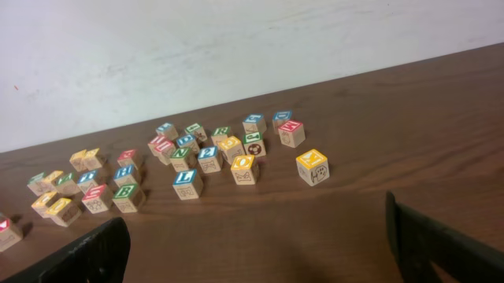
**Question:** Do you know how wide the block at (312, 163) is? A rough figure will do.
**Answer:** 0.04 metres

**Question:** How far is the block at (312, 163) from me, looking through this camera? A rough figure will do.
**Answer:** 0.32 metres

